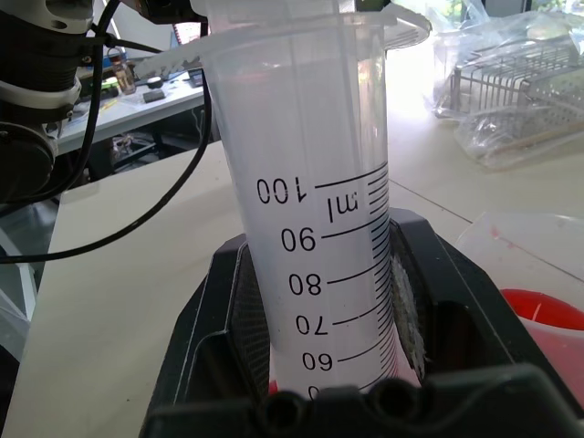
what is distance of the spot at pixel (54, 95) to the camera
About 21.8 centimetres.
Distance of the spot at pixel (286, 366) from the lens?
Roughly 8.5 centimetres from the viewpoint.
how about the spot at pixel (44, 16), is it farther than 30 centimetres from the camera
no
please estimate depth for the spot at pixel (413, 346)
Its depth is about 7.1 centimetres.
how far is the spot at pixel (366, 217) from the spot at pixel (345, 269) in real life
Around 1.1 centimetres, point to point.
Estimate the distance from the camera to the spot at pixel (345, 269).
It's roughly 7.3 centimetres from the lens.
